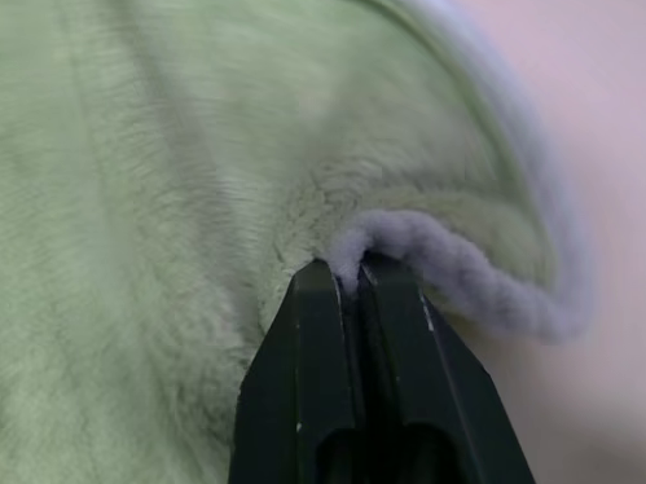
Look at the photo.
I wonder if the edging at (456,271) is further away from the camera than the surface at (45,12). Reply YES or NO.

NO

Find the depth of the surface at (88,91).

Approximately 11.1 centimeters.

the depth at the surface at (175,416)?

It's roughly 8.6 centimeters from the lens.

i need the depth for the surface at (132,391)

Close to 8.9 centimeters.

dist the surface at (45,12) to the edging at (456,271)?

Roughly 11.1 centimeters.

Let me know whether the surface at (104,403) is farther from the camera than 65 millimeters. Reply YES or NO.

YES

